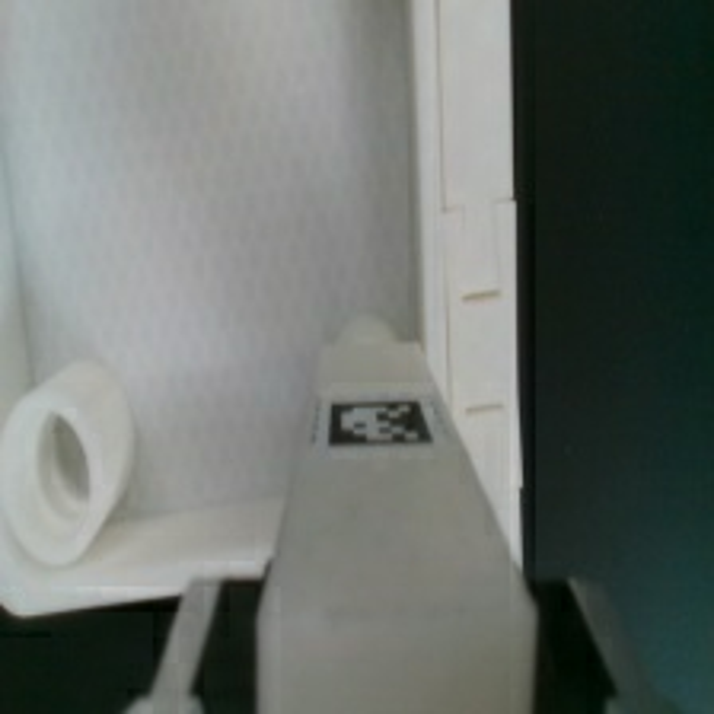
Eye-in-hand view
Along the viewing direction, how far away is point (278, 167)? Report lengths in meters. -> 0.174 m
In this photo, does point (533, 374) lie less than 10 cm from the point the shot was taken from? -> no
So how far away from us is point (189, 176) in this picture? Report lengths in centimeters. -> 17.4 cm
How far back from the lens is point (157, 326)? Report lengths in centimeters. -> 18.0 cm
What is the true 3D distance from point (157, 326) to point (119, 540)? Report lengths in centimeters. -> 4.4 cm
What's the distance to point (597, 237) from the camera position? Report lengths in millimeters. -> 181 mm
